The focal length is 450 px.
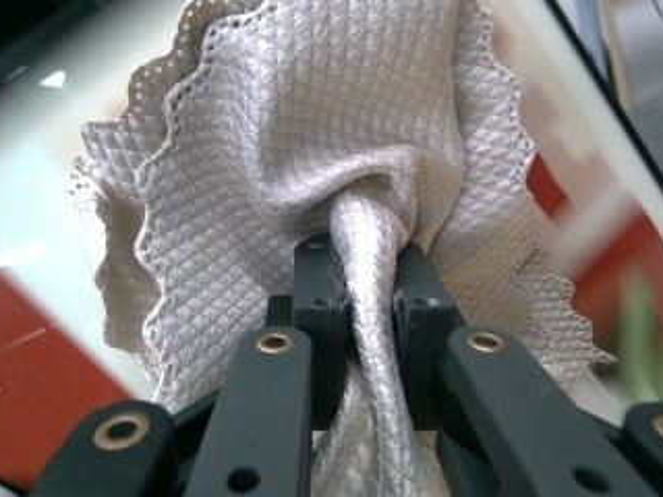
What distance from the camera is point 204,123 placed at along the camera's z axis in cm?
8.6

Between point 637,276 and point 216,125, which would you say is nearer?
point 216,125

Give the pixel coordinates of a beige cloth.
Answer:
[315,133]

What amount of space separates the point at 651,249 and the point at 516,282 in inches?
3.00

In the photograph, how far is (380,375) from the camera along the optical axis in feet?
0.252

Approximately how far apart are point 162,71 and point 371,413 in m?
0.073

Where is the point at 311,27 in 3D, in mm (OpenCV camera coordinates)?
(-4, -40, 82)

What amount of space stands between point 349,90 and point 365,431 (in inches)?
2.48

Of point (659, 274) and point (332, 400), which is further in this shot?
point (659, 274)

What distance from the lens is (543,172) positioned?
146mm

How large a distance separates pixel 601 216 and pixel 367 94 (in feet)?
0.353

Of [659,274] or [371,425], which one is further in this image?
[659,274]

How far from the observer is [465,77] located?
0.097 meters

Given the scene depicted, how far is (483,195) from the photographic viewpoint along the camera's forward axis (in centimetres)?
10.2

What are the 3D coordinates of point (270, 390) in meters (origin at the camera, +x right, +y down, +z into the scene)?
(-0.008, 0.020, 0.062)

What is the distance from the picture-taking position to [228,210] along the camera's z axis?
9.2cm

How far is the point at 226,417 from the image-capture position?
57mm

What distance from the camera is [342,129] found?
0.296 feet
